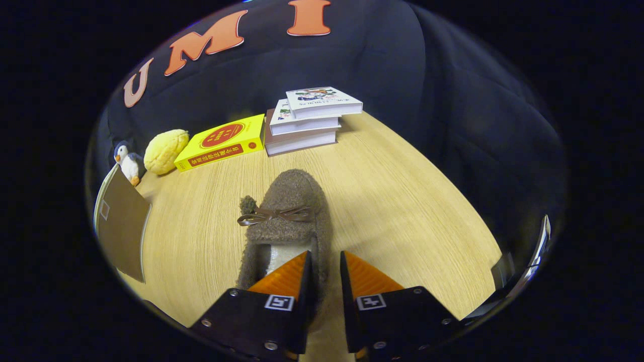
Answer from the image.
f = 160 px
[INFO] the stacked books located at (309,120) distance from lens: 0.32 m.
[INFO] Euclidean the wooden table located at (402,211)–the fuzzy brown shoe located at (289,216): 0.17 m.
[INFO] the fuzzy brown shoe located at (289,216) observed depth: 0.15 m.
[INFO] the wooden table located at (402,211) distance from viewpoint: 0.23 m.
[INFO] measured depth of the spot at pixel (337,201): 0.25 m.
